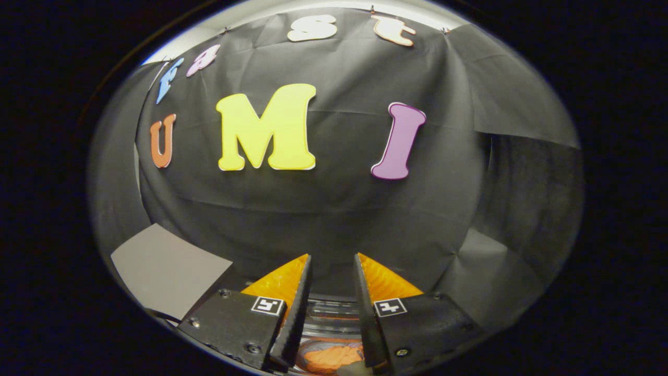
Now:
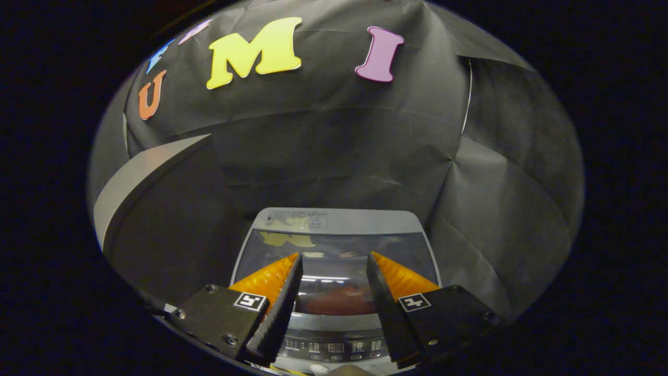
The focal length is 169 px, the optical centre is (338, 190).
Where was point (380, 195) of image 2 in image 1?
hidden
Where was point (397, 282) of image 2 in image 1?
on the gripper
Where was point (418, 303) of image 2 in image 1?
on the gripper
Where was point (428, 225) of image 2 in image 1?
hidden
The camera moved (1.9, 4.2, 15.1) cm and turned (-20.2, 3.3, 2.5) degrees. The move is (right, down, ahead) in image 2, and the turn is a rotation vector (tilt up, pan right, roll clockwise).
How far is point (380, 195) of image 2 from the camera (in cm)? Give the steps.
Same point in image 1: hidden, so can't triangulate
Depth by eye ≈ 51.0 cm
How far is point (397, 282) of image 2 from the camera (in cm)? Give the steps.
Same point in image 1: it moves with the camera, so can't triangulate
Depth by eye ≈ 8.9 cm
